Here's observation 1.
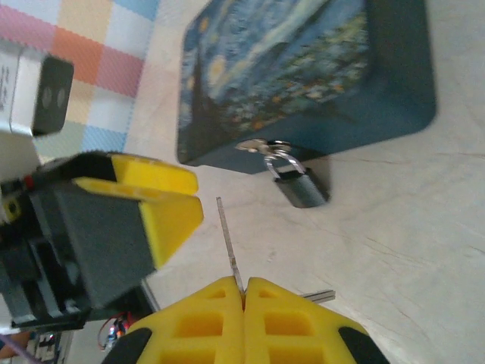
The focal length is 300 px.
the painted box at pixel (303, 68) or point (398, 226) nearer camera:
The painted box at pixel (303, 68).
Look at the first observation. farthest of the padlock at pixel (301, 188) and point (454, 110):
The padlock at pixel (301, 188).
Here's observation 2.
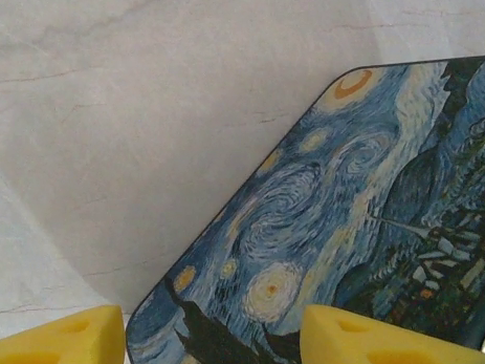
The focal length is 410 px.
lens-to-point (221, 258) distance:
17 centimetres.
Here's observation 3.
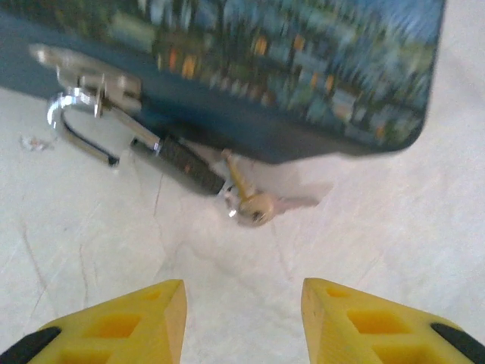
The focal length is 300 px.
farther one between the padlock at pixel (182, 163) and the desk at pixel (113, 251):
The desk.
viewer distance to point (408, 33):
8 centimetres.
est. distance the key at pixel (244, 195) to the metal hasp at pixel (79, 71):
9 centimetres.
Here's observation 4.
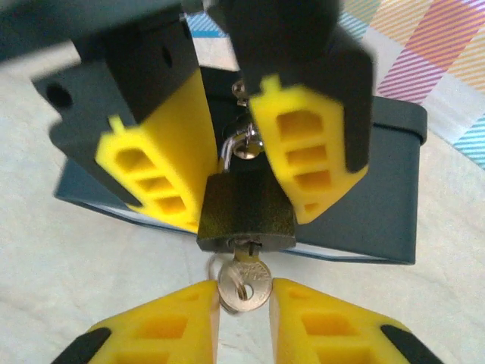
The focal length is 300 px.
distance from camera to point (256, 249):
10 centimetres.
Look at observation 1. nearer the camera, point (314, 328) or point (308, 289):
Point (314, 328).
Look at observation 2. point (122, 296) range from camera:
19 centimetres.
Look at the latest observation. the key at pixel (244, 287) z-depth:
9 centimetres.
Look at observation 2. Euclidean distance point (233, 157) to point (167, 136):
4 centimetres.
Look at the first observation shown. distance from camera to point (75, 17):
59 centimetres.
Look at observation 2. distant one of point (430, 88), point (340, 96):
Point (340, 96).
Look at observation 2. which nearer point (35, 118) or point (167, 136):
Point (35, 118).
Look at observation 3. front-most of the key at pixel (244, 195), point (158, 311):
Point (158, 311).
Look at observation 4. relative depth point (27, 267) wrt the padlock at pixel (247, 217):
11 centimetres.
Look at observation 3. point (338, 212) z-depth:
16 centimetres.
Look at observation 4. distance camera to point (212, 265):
24 centimetres.
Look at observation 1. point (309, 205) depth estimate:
21 centimetres.
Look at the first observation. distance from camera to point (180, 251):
38 centimetres.
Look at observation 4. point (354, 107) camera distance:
6 centimetres.
